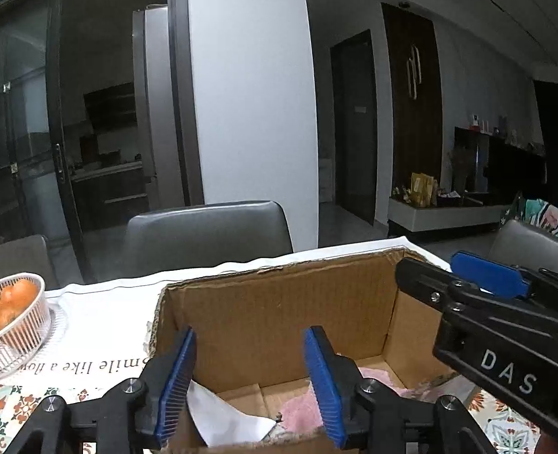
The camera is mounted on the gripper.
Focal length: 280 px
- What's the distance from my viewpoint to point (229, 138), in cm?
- Around 126.0 cm.
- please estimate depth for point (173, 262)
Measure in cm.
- Around 56.8 cm.
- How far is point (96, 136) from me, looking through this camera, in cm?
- Around 281.5 cm.
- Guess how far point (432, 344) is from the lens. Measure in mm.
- Around 222 mm.
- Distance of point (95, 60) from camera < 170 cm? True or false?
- False.
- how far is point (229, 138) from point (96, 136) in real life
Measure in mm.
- Around 2626 mm.
